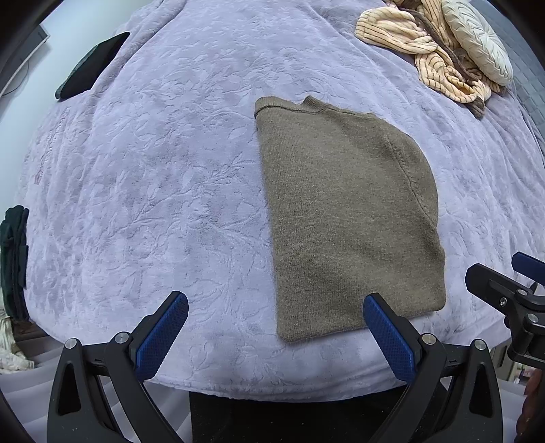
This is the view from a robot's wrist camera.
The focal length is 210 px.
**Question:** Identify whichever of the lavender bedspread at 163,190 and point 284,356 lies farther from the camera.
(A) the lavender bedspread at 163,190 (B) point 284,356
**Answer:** A

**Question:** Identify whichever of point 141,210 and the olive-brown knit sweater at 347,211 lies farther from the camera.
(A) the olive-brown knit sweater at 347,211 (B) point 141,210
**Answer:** B

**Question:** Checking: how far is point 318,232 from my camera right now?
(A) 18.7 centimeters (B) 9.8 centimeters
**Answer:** A

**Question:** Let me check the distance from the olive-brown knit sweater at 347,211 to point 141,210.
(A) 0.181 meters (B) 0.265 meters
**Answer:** B

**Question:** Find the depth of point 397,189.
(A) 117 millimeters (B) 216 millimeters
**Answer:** B

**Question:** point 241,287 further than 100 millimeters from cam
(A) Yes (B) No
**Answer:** A

